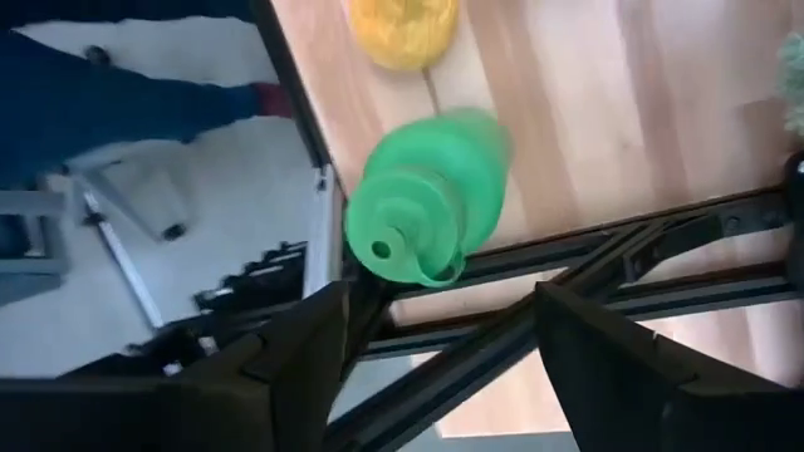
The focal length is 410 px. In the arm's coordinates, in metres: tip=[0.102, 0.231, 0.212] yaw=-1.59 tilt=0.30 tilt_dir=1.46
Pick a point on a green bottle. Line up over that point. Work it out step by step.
Green bottle: pixel (427, 195)
Going straight down, the gripper lands at: (485, 205)
Error right in the image ≈ -0.017 m
Error up in the image ≈ 0.016 m
Image right, in the arm's axes = (cos(yaw), sin(yaw)) = (cos(-1.59), sin(-1.59)) = (-0.019, -1.000)
Image up, in the arm's axes = (-sin(yaw), cos(yaw)) = (1.000, -0.019)
Move = error right × image right + error up × image up = -0.017 × (-0.019, -1.000) + 0.016 × (1.000, -0.019) = (0.016, 0.017) m
Goal = tip + move = (0.102, 0.231) + (0.016, 0.017) = (0.118, 0.248) m
Distance to move = √(0.016² + 0.017²) = 0.023 m
Already lined up (within 0.02 m)? 0.023 ≥ 0.02, so no
